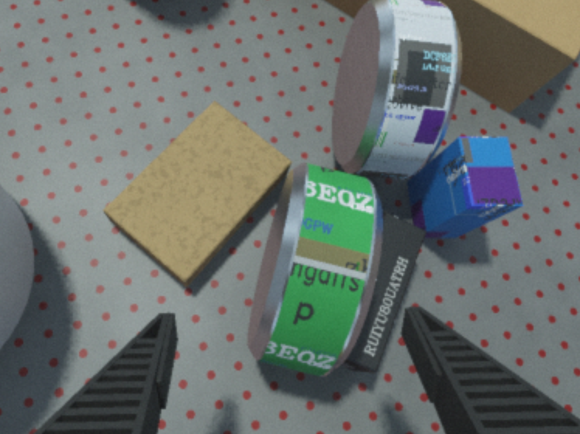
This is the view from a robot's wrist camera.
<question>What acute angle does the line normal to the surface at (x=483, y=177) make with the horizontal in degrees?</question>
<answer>90</answer>
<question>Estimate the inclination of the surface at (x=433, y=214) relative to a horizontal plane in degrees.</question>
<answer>90</answer>
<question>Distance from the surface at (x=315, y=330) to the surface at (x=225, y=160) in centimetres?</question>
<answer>10.7</answer>
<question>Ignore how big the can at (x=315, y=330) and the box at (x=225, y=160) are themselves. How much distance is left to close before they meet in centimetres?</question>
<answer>0.9</answer>
